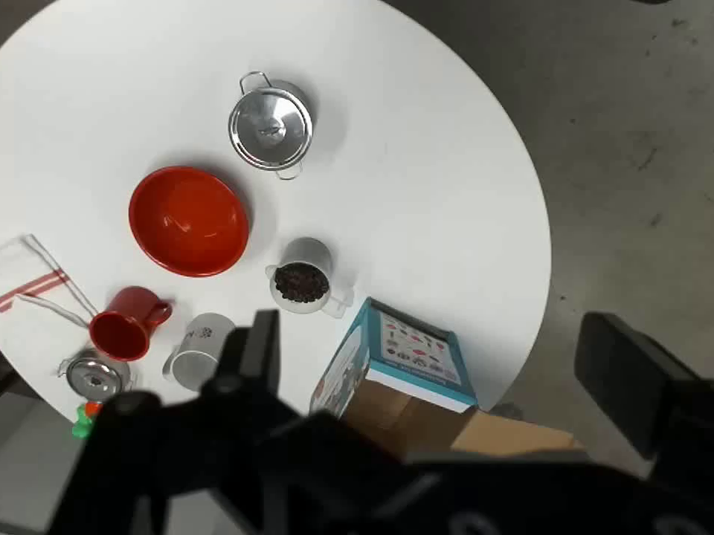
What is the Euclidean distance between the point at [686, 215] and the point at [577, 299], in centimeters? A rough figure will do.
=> 36
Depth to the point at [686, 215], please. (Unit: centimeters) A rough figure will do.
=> 155
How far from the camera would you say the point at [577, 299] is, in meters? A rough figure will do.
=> 1.70
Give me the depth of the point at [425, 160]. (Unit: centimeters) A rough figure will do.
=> 72
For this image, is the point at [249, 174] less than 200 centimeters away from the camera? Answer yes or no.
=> yes
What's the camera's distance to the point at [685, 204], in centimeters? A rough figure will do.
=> 153
